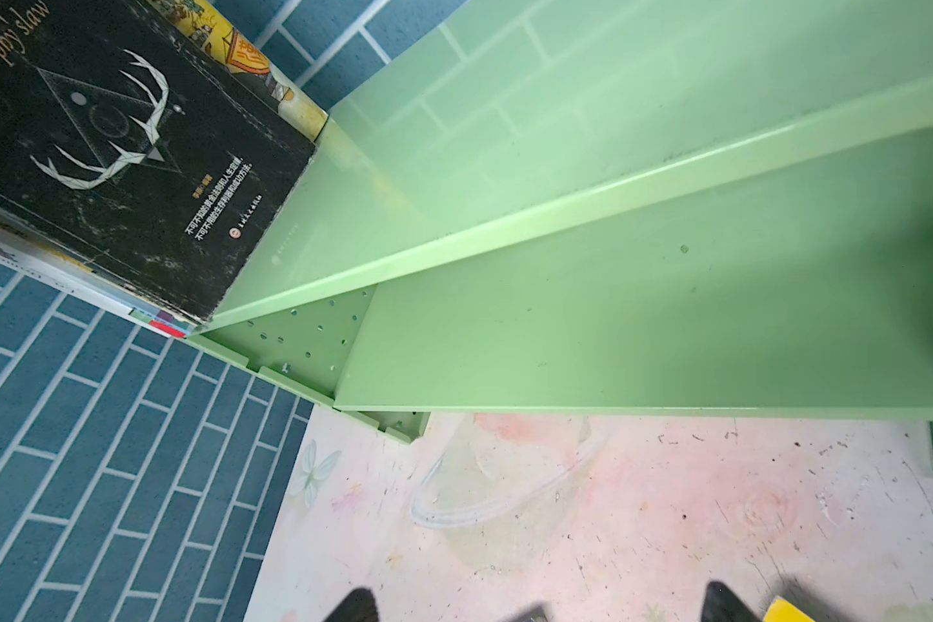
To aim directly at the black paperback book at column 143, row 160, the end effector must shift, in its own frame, up.
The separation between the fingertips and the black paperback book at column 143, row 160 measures 13.7 in.
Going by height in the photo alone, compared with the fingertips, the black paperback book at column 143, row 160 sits higher.
